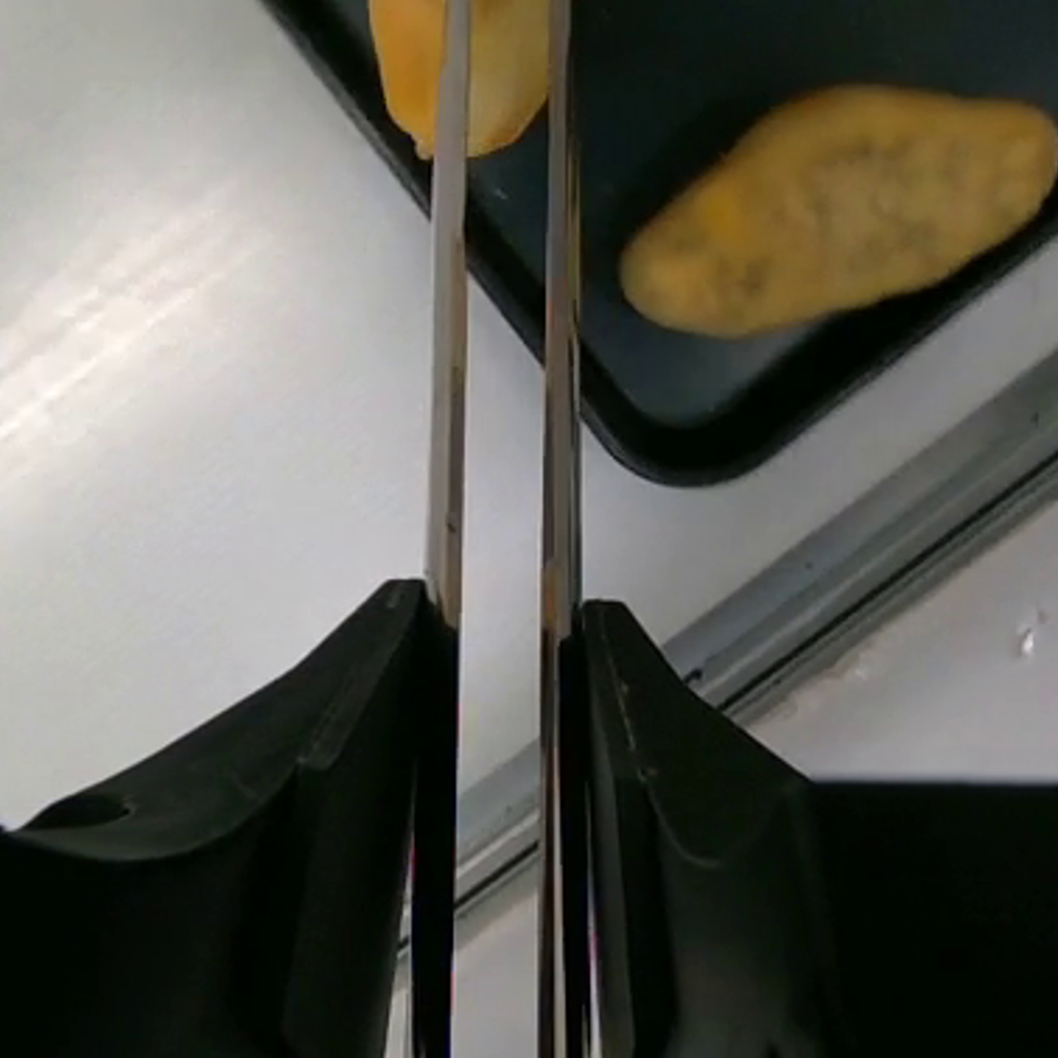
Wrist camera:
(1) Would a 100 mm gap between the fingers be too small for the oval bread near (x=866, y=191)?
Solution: no
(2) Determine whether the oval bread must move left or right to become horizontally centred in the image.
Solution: left
